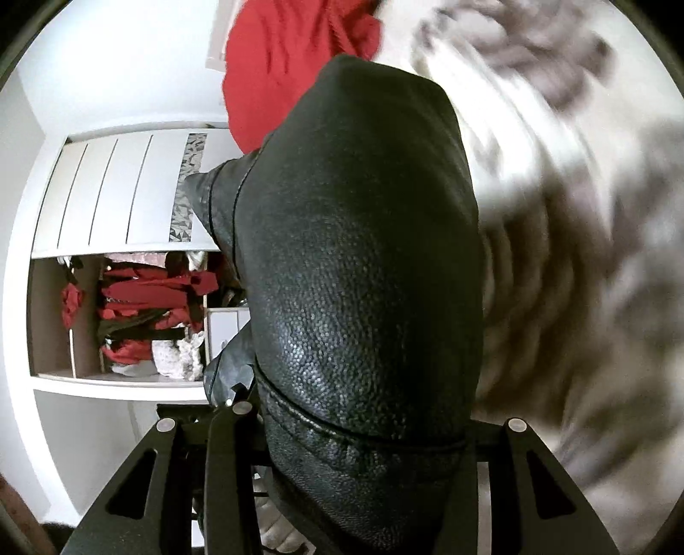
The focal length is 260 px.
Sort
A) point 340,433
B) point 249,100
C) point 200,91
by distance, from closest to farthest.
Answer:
point 340,433 < point 249,100 < point 200,91

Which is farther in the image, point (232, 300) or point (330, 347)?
point (232, 300)

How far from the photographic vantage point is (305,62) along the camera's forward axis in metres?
0.605

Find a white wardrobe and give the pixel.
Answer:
[115,192]

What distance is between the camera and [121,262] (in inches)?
50.76

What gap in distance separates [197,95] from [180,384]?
76.16 inches

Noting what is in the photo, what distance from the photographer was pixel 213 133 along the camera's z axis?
60.81 inches

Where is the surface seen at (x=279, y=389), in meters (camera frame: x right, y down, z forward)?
(-0.017, 0.027, 0.065)

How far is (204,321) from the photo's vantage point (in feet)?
5.230

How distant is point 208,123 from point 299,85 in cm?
135.3

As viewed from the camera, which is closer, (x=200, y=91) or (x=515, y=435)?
(x=515, y=435)

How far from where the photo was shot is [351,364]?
0.184 ft

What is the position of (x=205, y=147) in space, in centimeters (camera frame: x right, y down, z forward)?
(-97.2, -100.1, 150.8)

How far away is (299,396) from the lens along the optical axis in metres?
0.060

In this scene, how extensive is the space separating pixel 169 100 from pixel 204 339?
172.8 centimetres

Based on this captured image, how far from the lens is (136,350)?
144.1cm

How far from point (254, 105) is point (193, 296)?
4.079 feet

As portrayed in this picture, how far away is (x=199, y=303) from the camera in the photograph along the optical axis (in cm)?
158.9
